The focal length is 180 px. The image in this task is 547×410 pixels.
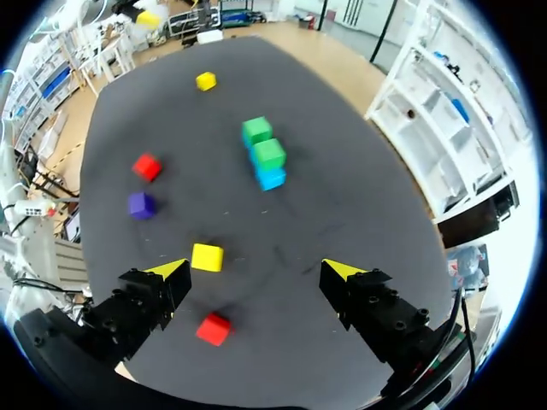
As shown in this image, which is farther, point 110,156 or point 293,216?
point 110,156

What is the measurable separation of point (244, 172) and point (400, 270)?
32.0 centimetres

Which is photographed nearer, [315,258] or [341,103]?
[315,258]

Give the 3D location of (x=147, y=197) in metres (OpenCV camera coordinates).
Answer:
(-0.169, -0.002, 0.230)

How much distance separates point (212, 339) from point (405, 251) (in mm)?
337

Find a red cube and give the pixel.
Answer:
[214,328]

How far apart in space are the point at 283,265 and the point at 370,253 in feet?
0.470

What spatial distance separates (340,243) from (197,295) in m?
0.215

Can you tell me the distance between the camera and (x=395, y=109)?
3.319ft

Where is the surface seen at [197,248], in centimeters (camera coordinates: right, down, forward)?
(-7.8, 5.9, 20.3)

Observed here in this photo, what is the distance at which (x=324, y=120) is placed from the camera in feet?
1.100

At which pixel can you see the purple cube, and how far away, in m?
(141, 205), 0.215 m

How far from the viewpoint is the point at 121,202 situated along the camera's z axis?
0.244m

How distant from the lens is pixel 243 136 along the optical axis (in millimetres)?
304

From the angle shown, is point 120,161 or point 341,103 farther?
point 341,103

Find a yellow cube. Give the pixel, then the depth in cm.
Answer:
[206, 255], 20.0 cm

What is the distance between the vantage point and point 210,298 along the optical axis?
0.206 meters

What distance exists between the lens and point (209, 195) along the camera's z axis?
260 mm

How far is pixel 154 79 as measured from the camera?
38.2cm

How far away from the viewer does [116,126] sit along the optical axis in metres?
0.309
